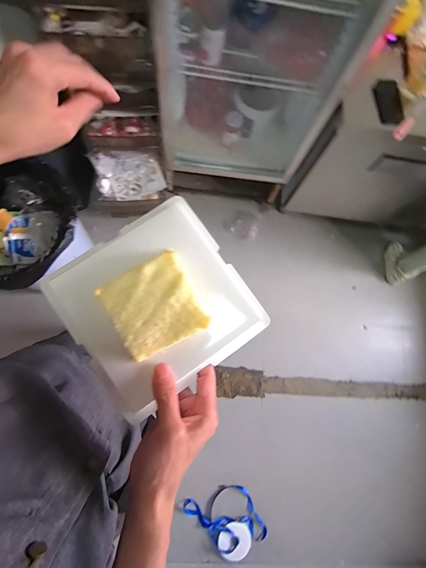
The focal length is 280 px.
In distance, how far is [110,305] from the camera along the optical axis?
29.2cm

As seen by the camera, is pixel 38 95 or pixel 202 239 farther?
pixel 202 239

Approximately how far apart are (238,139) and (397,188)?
79.1 centimetres

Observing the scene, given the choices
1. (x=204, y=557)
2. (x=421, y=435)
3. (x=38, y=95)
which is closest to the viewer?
(x=38, y=95)

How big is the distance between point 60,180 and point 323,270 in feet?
4.778

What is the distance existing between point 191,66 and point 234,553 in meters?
1.974

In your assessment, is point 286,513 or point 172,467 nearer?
point 172,467

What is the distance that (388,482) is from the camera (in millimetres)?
1381

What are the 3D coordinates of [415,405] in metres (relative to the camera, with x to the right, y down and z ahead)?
(1.060, 0.637, 1.476)

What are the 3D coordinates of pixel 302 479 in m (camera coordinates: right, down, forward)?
(0.446, 0.981, 1.411)

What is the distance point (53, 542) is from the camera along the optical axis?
221mm

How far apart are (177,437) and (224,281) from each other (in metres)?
0.167

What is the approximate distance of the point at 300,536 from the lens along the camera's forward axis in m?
1.338

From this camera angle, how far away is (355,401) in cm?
146.7

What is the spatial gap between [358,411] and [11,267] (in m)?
1.715

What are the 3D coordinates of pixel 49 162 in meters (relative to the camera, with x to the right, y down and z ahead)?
(-0.614, -0.457, 1.058)

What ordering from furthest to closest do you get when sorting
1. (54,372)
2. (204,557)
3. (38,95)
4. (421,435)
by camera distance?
(421,435) > (204,557) > (54,372) > (38,95)

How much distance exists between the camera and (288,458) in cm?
143.9

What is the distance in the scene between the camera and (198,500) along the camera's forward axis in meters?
1.358

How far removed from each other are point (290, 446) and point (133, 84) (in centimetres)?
173.4

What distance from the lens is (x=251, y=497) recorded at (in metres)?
1.357

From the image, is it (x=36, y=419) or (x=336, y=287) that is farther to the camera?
(x=336, y=287)

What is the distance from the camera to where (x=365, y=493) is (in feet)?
4.545
